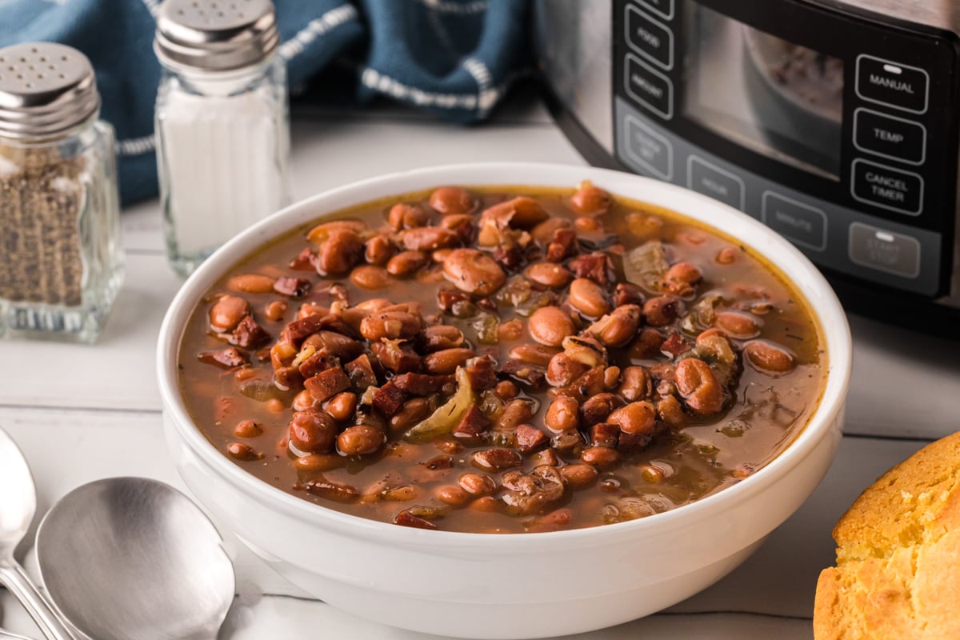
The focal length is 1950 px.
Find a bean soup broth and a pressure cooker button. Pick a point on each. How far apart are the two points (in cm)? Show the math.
Bean soup broth: at (501, 360), depth ≈ 51.1 cm
Pressure cooker button: at (884, 250), depth ≈ 54.9 cm
Difference across the image ≈ 11.2 cm
Depth difference = 54.9 - 51.1 = 3.8 cm
Straight-line distance = sqrt(difference across the image^2 + depth difference^2) = sqrt(11.2^2 + 3.8^2) = 11.8 cm
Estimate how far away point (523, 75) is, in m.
0.717
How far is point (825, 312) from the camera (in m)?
0.515
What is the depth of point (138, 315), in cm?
61.5
